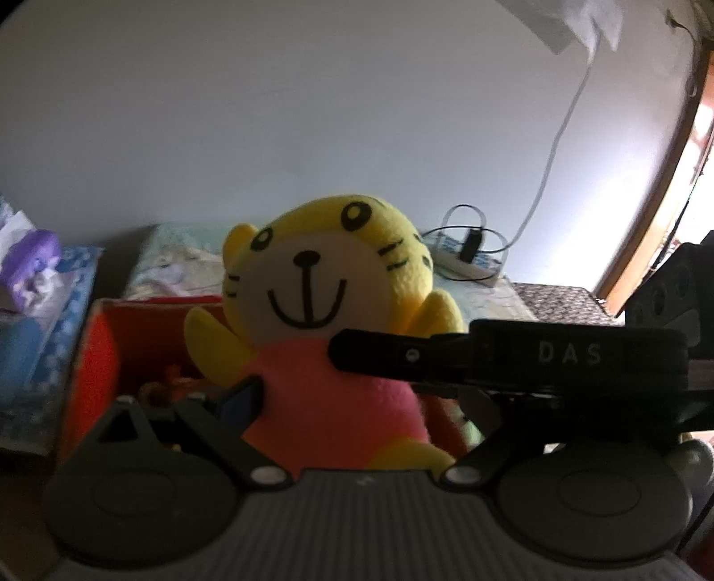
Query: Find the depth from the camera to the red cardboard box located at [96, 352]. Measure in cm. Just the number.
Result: 20.5
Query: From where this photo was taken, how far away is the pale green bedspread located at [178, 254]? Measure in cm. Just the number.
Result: 49.8
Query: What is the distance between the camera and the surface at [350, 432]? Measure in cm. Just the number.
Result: 12.7
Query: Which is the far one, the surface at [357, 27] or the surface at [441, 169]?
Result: surface at [441, 169]
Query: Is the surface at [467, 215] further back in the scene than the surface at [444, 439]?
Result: yes
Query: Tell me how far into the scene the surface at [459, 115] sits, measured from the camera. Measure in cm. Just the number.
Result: 62.0
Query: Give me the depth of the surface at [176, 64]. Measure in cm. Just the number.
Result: 39.1
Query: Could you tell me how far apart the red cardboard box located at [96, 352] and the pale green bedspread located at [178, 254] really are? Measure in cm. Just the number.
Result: 33.1
